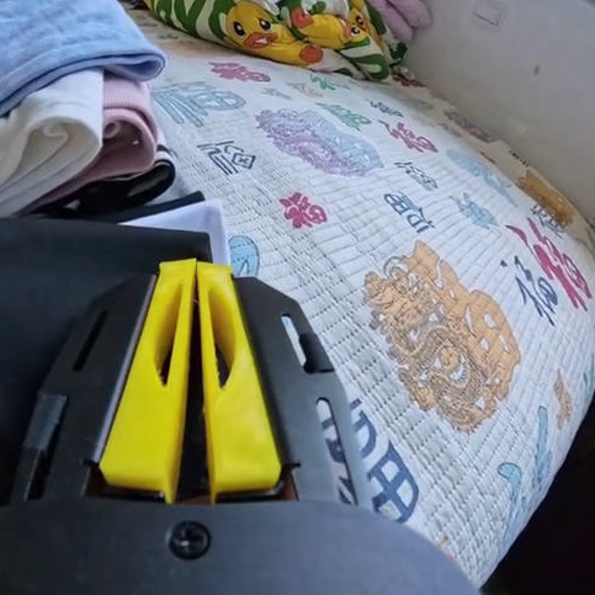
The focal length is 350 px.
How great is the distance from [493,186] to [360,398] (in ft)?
3.619

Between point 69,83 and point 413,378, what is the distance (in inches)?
20.55

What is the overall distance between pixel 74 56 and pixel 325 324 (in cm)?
43.3

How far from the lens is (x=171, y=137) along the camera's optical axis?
2.020 ft

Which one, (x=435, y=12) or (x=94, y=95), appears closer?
(x=94, y=95)

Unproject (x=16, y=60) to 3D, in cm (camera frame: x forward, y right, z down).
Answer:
(23.3, -28.5, -26.1)

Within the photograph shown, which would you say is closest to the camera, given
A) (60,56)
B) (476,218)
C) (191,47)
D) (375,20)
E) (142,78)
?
(60,56)

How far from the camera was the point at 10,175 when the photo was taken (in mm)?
231

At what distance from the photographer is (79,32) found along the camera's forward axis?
10.53 inches

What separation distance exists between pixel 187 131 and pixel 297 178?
0.841 feet

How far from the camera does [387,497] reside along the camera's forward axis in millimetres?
339

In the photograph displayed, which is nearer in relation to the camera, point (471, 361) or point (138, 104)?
point (138, 104)

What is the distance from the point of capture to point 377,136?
3.327 feet

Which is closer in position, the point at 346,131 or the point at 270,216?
the point at 270,216

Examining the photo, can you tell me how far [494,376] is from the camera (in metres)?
0.524

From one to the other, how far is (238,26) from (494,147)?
1327 millimetres

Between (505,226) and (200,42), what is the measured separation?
1.419 meters

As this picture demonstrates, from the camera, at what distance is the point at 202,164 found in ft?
1.936

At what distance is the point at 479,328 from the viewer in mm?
581

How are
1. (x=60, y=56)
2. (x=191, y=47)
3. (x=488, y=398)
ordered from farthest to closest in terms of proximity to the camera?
1. (x=191, y=47)
2. (x=488, y=398)
3. (x=60, y=56)

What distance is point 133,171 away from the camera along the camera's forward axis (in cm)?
31.7

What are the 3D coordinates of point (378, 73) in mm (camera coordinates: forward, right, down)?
(1598, 488, -1132)

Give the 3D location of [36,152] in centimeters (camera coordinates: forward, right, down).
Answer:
(23.2, -22.8, -13.3)
